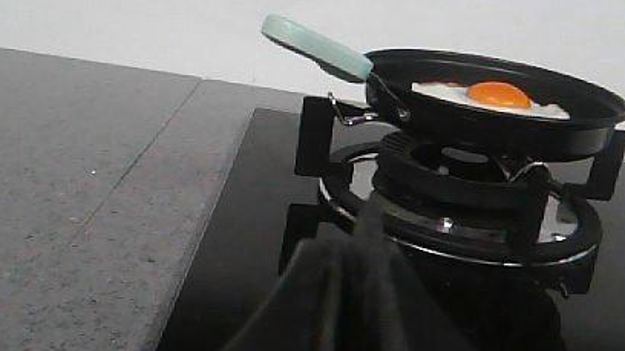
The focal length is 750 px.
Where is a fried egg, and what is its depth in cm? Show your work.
Position in the image: (492, 95)
Opposite edges: (416, 82), (559, 106)
Apparent size = √((559 - 416)² + (106 - 82)²) = 145 px
Real size ≈ 9.7 cm
Depth = focal length × real size / apparent size = 750 × 9.7 / 145 = 50.2 cm
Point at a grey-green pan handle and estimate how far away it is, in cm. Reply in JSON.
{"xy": [345, 63], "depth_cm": 37.9}
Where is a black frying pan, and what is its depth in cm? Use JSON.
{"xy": [498, 137], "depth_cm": 38.7}
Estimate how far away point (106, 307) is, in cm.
31.6
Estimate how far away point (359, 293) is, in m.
0.11
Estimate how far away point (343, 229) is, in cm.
42.5
